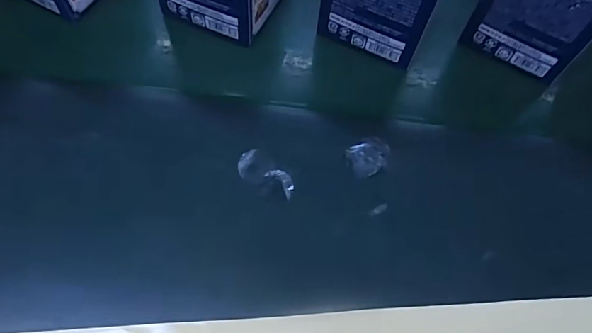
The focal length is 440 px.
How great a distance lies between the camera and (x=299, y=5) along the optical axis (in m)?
0.39

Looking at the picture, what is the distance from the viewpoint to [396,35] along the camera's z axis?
0.32 m

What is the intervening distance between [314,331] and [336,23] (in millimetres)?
227

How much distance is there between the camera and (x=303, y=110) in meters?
0.43

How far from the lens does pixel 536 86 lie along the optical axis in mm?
359

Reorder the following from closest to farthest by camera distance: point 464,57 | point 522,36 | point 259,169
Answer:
point 259,169 < point 522,36 < point 464,57

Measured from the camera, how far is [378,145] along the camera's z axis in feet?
1.01

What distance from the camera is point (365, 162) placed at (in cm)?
30.0

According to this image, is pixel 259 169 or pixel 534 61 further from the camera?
pixel 534 61

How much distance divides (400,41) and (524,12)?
0.289 ft

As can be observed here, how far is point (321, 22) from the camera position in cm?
34.7

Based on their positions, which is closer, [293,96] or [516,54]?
[516,54]

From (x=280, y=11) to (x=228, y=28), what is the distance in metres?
0.08

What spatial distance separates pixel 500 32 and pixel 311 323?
257 mm

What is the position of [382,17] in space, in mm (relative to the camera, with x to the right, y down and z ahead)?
(62, -107, 314)

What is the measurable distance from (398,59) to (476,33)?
0.07 m

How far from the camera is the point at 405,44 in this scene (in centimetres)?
32.5

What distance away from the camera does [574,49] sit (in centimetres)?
31.3

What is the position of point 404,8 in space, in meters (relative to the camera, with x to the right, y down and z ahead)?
(0.075, -0.108, 0.299)

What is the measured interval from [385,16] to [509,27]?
9.8cm

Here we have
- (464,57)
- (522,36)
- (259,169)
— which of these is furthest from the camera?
(464,57)

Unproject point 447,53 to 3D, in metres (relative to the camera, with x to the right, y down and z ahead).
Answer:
(0.132, -0.098, 0.379)

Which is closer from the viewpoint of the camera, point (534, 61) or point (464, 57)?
point (534, 61)
